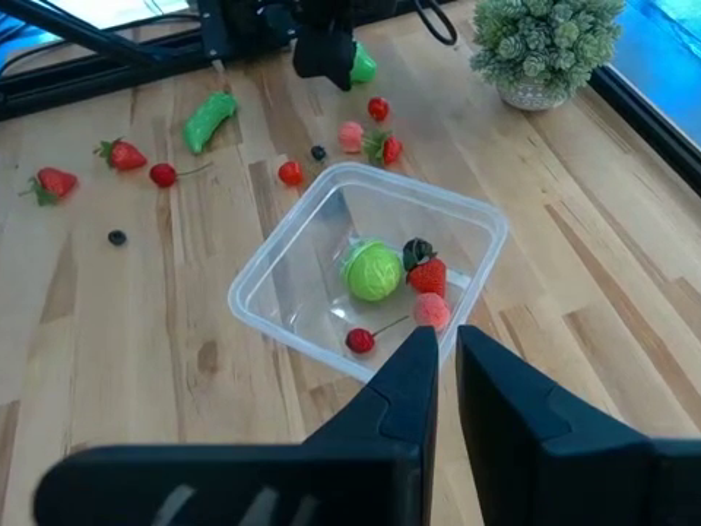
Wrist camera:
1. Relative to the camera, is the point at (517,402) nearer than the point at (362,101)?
yes
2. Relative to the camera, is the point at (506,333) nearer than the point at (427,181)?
yes
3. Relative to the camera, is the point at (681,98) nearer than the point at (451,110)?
no
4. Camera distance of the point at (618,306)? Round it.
around 0.37 m
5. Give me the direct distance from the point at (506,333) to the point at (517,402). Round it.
around 0.33 m
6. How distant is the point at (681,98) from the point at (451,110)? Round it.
around 1.66 m
